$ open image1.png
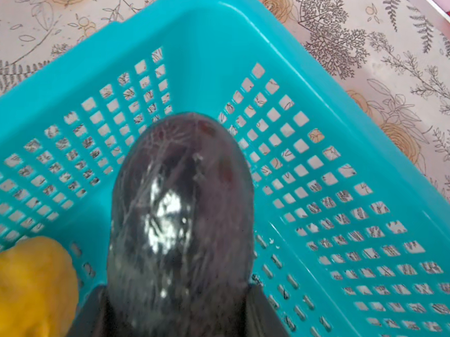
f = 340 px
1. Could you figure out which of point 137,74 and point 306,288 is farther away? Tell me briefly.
I think point 306,288.
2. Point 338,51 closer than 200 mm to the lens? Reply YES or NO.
NO
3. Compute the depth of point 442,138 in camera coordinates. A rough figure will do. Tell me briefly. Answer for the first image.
The camera is 301 mm from point 442,138.
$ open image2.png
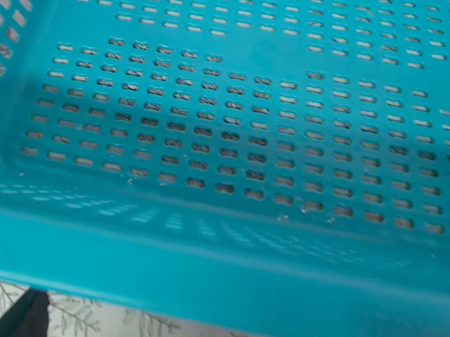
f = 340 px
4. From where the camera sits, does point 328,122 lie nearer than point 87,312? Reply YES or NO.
NO
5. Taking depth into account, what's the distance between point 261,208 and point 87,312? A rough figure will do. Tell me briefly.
~94 mm
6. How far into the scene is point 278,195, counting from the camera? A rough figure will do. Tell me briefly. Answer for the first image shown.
About 236 mm.
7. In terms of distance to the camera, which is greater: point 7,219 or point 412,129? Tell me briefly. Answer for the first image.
Looks like point 412,129.
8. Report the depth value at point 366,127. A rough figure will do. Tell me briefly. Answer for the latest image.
About 198 mm from the camera.
